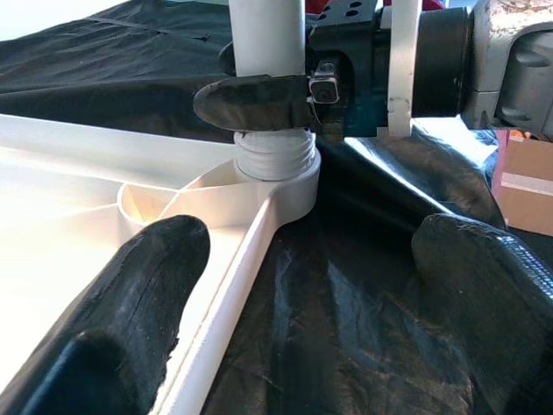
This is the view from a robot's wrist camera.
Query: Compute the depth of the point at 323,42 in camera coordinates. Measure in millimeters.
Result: 134mm
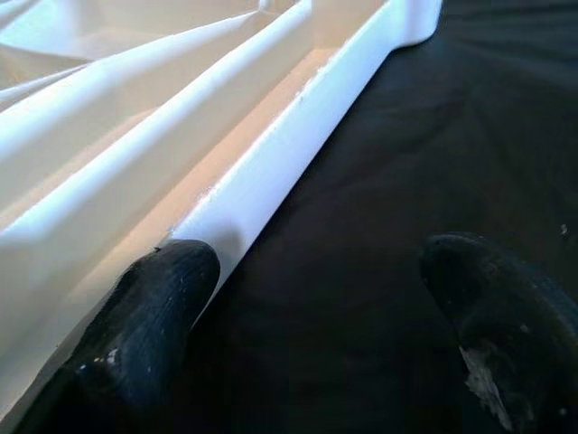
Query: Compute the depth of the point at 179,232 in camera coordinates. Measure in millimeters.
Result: 94mm
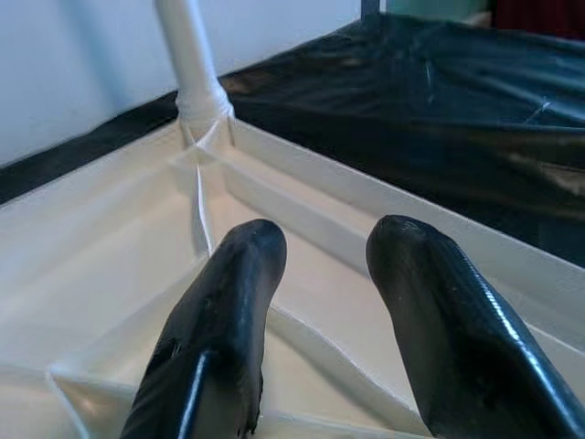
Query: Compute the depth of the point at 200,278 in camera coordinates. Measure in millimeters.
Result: 72mm
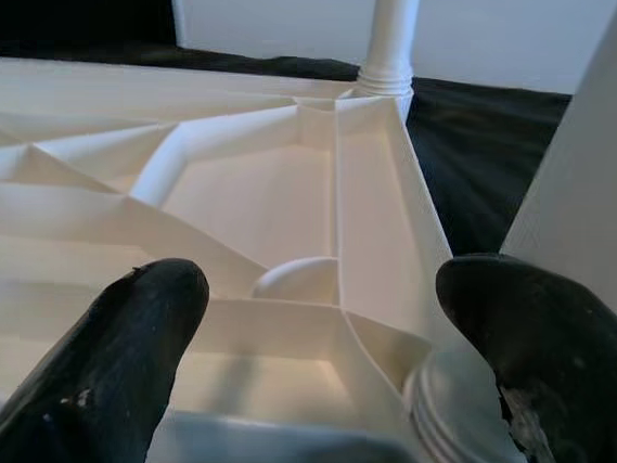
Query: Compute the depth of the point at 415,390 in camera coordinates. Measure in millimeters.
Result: 123mm
